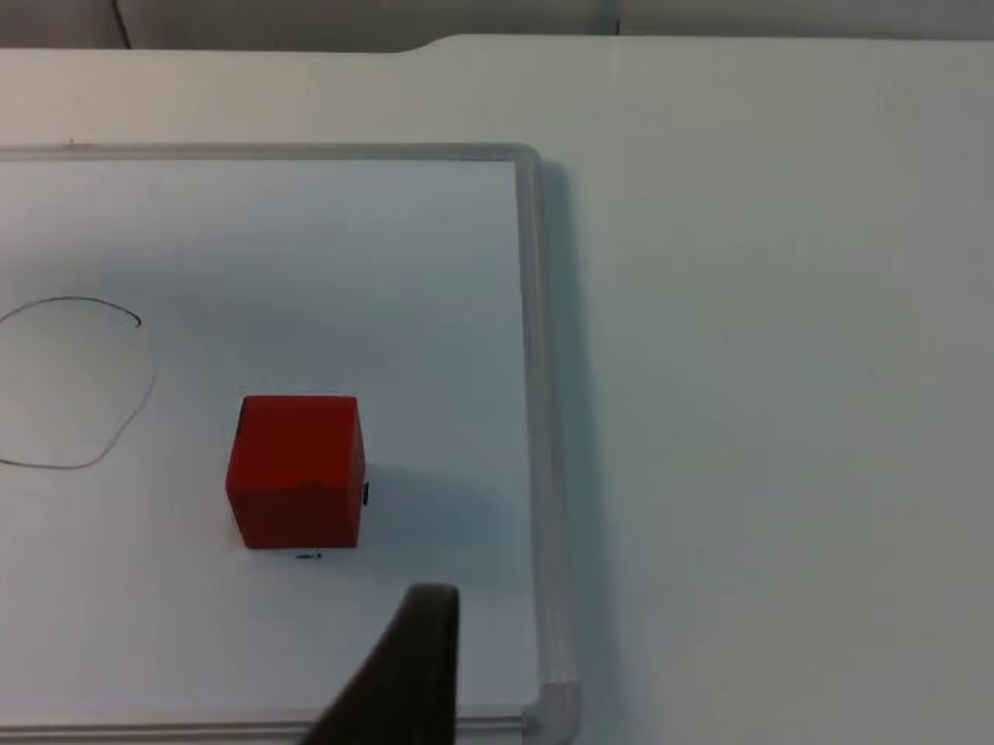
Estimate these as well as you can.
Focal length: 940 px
> Is the red cube small enough across to fit a 3 inches opening? True or false?
True.
